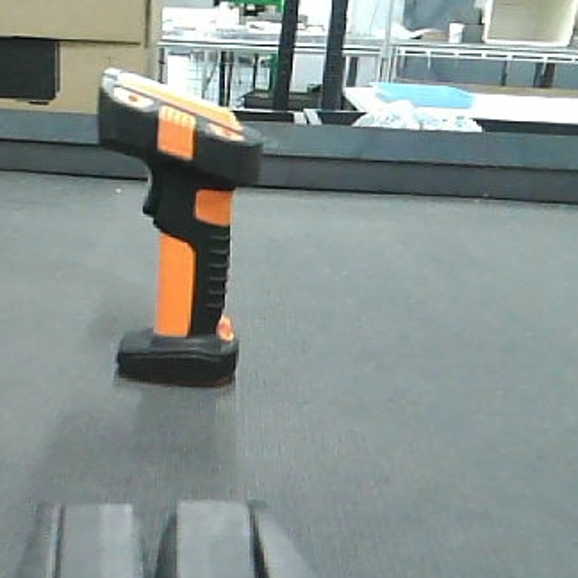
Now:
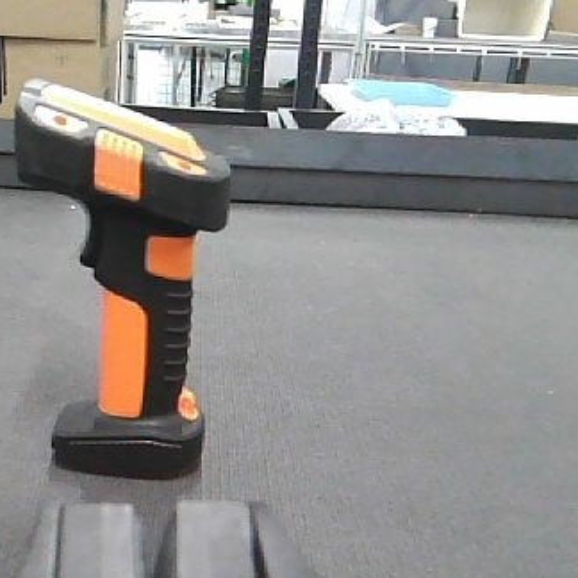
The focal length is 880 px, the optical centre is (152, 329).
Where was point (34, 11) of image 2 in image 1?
[86, 16]
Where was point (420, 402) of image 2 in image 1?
[417, 340]
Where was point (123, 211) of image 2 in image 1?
[178, 169]
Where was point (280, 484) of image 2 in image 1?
[299, 392]
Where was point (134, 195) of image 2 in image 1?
[188, 156]
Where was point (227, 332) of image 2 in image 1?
[256, 288]
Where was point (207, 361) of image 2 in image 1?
[238, 308]
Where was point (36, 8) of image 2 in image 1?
[88, 13]
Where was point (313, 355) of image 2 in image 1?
[329, 306]
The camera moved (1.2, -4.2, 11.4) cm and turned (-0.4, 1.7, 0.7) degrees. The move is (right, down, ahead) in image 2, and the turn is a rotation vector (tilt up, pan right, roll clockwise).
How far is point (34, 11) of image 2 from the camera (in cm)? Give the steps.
Same point in image 1: (86, 16)
Lens distortion: small
Corrected for the turn = (86, 16) rotated by (0.4, -1.7, -0.7) degrees = (56, 9)
Shift in x = 56 - 34 = 22 px
Pixels from centre = 56 - 152 = -96 px
Depth = (focal length * move right - pixels from centre * move ahead) / shift = (880 * 1.2 - (-96) * 11.4) / 22 = (1056 - (-1094.4)) / 22 = 2150.4 / 22 = 97.7 cm
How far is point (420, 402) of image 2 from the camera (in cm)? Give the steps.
Same point in image 1: (417, 340)
Lens distortion: small
Corrected for the turn = (417, 340) rotated by (0.4, -1.7, -0.7) degrees = (389, 331)
Shift in y = 331 - 402 = -71 px
Pixels from centre = 331 - 329 = 2 px
Depth = (focal length * move down - pixels from centre * move ahead) / shift = (880 * (-4.2) - 2 * 11.4) / (-71) = (-3696 - 22.8) / (-71) = -3718.8 / (-71) = 52.4 cm
